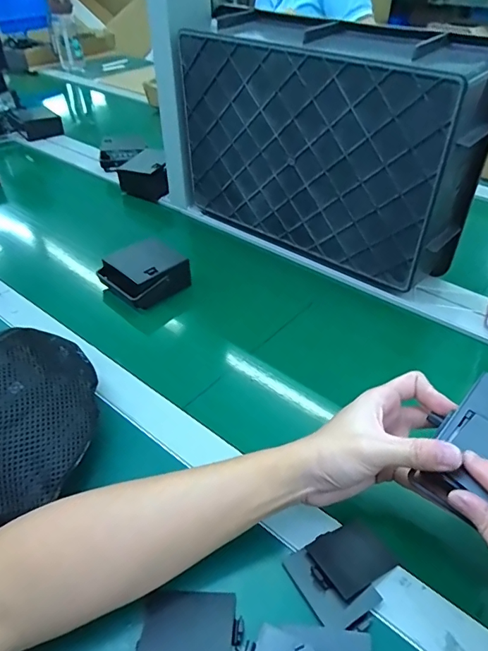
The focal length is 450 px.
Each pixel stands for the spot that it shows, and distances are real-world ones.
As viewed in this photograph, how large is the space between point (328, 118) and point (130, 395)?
38.3cm

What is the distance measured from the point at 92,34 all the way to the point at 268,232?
150.5 cm

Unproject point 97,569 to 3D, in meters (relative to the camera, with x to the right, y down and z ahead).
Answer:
(-0.094, 0.157, 0.286)

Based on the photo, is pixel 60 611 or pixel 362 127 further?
pixel 362 127

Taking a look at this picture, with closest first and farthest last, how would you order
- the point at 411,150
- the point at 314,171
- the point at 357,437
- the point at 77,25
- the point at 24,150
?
the point at 357,437, the point at 411,150, the point at 314,171, the point at 24,150, the point at 77,25

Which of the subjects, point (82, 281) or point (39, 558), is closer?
point (39, 558)

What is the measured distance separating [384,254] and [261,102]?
0.796 ft

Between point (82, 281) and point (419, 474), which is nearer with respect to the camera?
point (419, 474)

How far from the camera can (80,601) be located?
284 mm

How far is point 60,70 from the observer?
5.385ft

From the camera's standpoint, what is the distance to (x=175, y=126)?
716 millimetres

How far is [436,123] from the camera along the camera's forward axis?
451 millimetres

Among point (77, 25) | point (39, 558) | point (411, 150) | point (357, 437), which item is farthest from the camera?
point (77, 25)

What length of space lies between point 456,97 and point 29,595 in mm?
517

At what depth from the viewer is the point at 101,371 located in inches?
18.46

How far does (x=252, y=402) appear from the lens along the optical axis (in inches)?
43.03

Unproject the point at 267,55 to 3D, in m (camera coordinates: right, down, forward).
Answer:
(0.027, -0.305, 0.534)

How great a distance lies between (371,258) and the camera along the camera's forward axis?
0.579 m

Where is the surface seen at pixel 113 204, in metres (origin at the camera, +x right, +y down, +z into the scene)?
(-0.269, -0.248, 0.961)

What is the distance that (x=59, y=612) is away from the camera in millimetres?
279

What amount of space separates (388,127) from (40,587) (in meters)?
0.509

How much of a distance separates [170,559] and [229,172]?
53.7 cm

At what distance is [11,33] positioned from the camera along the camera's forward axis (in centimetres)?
169.9
